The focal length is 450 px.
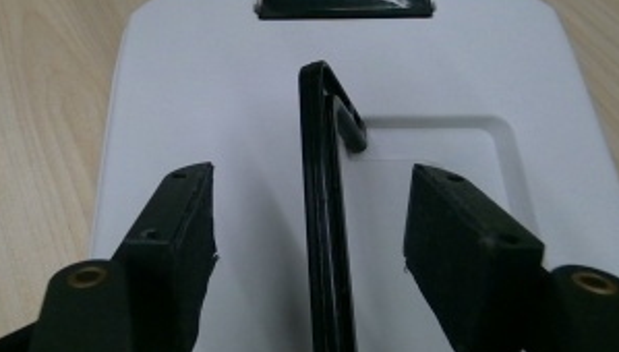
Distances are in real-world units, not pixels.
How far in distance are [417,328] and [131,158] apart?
0.349 feet

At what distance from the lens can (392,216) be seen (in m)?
0.152

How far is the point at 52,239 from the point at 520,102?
18.2cm

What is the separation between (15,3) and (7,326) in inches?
5.84

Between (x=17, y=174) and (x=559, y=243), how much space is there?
200 millimetres

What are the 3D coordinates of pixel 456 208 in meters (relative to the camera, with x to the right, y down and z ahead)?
(0.026, 0.006, 0.083)

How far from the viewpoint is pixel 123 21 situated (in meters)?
0.201

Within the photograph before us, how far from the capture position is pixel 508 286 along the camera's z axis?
0.239 ft

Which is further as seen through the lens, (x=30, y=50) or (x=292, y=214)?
(x=30, y=50)

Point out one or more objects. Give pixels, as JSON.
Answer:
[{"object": "thin black wire handle", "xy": [321, 226]}]

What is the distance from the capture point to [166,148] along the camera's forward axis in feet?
0.498

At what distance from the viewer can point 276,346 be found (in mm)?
135

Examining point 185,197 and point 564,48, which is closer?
point 185,197

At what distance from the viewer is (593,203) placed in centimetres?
15.9

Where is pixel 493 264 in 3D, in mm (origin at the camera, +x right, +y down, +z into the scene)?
(28, 13, 72)

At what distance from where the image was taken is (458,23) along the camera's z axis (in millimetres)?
179

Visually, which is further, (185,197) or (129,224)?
(129,224)

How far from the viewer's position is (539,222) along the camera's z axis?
0.155 metres
